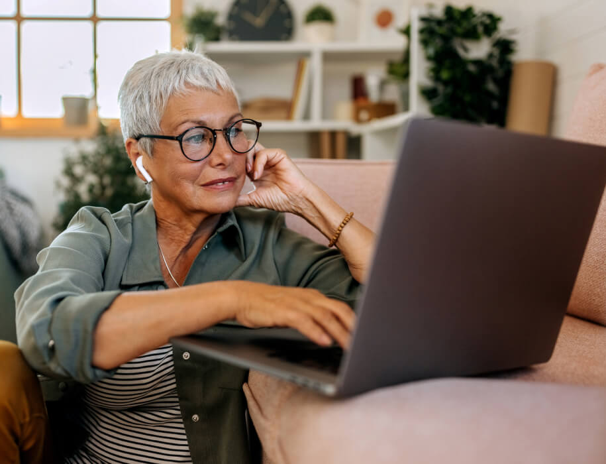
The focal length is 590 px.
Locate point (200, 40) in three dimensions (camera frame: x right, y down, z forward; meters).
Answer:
(-0.55, -1.03, 3.18)

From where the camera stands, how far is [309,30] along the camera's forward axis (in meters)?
3.31

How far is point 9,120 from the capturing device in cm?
366

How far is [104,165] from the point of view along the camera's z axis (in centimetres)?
306

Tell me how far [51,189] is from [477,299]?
3.33 metres

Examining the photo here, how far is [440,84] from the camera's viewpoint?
7.94 ft

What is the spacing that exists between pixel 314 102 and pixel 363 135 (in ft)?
1.07

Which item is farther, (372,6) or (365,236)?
(372,6)

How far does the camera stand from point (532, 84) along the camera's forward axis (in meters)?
2.11

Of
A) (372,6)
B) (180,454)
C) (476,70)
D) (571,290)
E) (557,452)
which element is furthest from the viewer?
(372,6)

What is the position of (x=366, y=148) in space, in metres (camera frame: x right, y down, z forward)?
(0.33, -0.44, 3.12)

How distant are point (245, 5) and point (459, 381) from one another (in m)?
3.07

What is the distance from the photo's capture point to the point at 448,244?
1.95 ft

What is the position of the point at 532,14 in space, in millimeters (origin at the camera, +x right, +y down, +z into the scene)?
(908, -862, 2344)

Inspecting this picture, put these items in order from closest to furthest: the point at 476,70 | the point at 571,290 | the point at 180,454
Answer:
the point at 571,290
the point at 180,454
the point at 476,70

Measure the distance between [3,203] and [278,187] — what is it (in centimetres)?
200

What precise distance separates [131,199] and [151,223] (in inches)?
76.7

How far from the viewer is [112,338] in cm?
73

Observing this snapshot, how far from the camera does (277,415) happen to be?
71 centimetres

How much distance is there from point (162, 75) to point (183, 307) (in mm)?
587

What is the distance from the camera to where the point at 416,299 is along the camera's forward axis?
585 millimetres

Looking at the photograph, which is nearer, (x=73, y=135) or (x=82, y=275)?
(x=82, y=275)

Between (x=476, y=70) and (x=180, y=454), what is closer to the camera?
(x=180, y=454)
